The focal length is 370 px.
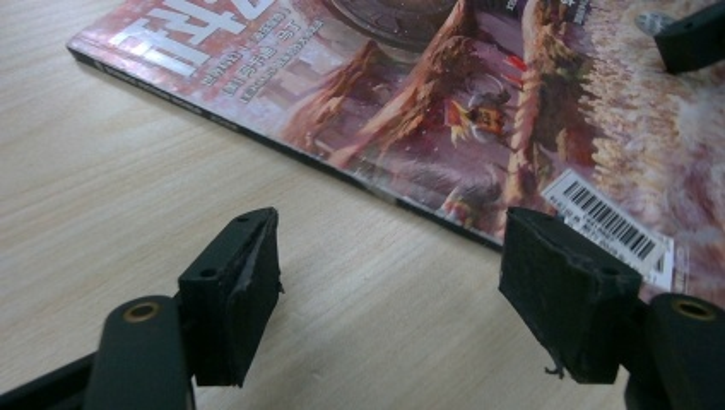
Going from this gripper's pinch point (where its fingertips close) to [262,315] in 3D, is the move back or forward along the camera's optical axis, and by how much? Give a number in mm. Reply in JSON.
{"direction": "back", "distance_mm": 32}

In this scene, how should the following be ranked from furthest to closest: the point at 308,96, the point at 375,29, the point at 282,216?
the point at 375,29 > the point at 308,96 > the point at 282,216

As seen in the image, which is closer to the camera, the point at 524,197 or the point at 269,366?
the point at 269,366

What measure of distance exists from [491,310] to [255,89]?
0.120 meters

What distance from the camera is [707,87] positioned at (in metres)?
0.166

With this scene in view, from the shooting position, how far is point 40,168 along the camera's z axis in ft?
0.405

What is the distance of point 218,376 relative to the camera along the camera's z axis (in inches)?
2.65

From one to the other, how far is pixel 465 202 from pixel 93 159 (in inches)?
5.12

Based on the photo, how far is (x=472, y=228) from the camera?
0.407 feet

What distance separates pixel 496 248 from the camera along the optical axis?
0.123 meters

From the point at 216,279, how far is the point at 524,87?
0.490 feet

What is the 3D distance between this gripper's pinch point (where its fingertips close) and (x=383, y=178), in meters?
0.025

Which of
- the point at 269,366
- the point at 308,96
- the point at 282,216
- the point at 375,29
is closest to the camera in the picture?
the point at 269,366

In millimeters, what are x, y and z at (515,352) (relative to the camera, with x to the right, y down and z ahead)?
(45, 44, 108)

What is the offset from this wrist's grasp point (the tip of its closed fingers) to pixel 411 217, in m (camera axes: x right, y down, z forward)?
(0.007, -0.002, 0.015)

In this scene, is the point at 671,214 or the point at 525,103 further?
the point at 525,103

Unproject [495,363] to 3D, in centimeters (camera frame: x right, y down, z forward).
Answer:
(3.9, 4.6, 10.6)

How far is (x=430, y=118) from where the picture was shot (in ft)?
0.477

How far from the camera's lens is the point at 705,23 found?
14.9 centimetres

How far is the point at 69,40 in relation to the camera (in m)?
0.155

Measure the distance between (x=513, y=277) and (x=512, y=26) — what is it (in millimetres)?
144

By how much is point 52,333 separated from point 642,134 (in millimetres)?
215

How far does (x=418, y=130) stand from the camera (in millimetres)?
142

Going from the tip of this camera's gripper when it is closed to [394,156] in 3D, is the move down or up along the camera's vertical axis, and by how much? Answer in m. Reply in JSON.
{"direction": "up", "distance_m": 0.024}

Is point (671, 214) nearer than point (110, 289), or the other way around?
point (110, 289)

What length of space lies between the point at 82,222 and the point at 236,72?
0.264 feet

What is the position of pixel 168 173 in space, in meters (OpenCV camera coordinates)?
(-0.067, -0.011, 0.128)
